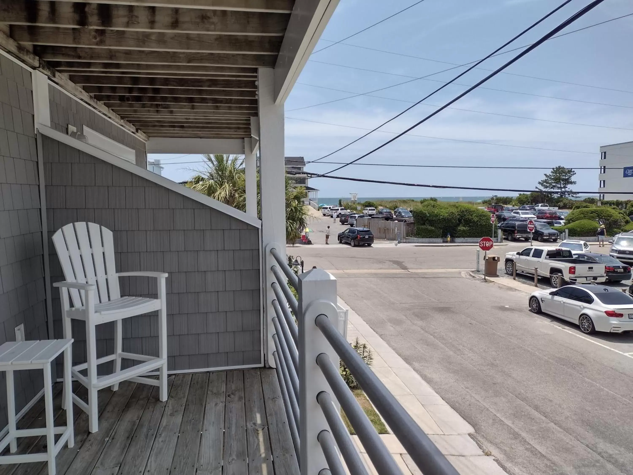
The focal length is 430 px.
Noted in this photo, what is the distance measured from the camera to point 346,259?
1767 centimetres

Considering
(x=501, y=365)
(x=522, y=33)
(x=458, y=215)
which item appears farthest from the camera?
(x=458, y=215)

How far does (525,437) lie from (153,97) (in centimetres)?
532

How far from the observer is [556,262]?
12.8 m

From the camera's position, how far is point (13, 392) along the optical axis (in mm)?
1964

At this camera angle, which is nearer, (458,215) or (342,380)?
(342,380)

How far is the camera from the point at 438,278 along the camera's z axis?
565 inches

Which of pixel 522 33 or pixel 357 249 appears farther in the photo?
pixel 357 249

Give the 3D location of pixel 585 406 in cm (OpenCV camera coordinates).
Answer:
(350, 220, 564)

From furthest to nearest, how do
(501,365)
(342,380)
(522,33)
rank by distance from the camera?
(501,365) > (522,33) > (342,380)

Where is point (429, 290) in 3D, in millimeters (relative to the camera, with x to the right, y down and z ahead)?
(3214, 1521, 12375)

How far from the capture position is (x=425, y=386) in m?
5.93

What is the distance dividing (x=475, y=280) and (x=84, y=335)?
13.0 m

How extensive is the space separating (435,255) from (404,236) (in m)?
5.44

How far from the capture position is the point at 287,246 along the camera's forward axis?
67.4ft

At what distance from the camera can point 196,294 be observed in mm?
3123

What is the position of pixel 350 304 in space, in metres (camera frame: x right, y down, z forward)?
(0.85, 1.64, 10.65)

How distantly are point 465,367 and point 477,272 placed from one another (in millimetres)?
9216

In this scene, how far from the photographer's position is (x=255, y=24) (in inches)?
94.3

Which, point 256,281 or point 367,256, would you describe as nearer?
point 256,281

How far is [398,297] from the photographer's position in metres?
11.5

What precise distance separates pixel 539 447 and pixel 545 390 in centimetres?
167

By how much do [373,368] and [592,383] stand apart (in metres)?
3.20
